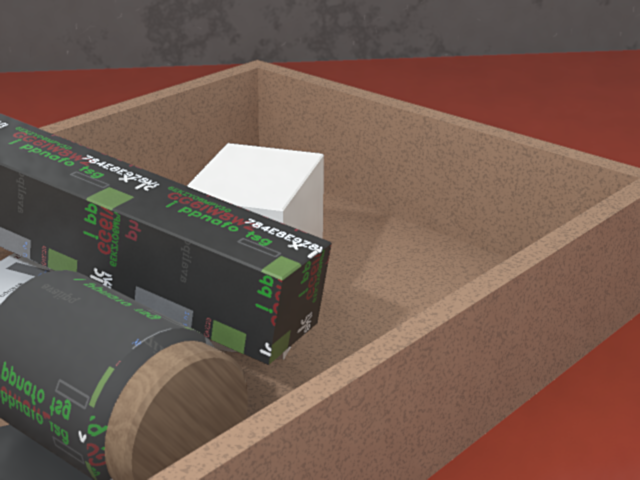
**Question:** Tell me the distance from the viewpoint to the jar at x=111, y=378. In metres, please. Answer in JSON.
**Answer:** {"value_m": 0.428}

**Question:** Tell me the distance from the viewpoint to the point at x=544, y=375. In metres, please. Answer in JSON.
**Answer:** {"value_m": 0.547}

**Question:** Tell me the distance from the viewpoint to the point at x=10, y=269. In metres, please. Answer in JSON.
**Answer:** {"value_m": 0.557}

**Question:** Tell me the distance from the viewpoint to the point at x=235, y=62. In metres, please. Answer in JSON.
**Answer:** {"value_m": 1.011}

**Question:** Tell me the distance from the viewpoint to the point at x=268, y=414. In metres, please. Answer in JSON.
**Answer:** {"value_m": 0.398}

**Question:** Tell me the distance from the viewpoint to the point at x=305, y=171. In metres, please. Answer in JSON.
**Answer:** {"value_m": 0.569}

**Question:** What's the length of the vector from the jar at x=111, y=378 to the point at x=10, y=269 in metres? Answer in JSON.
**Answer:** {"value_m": 0.153}

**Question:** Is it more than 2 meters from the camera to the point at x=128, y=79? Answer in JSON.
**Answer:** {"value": false}

